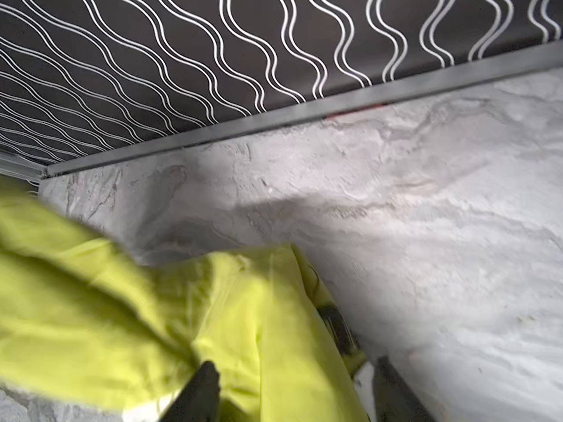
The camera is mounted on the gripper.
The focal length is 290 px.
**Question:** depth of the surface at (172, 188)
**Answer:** 42.4 centimetres

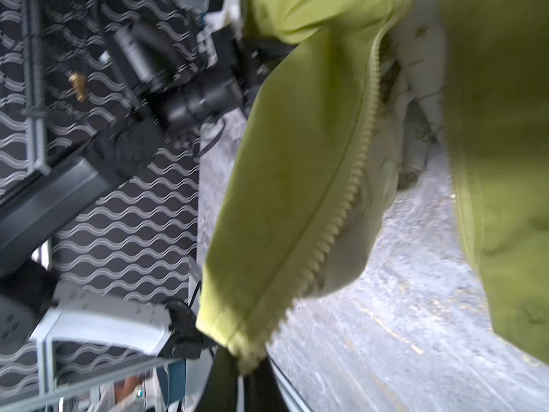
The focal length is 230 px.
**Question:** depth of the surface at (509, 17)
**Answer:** 15.9 centimetres

